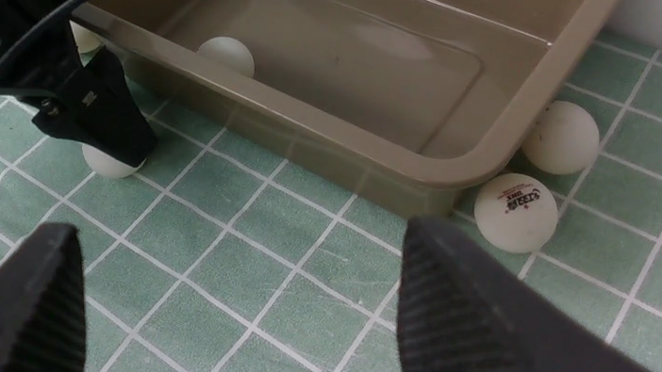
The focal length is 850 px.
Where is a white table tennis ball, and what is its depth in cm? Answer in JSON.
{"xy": [517, 205], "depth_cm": 42.6}
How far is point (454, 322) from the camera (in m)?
0.096
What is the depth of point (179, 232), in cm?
48.9
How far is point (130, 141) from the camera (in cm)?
49.3
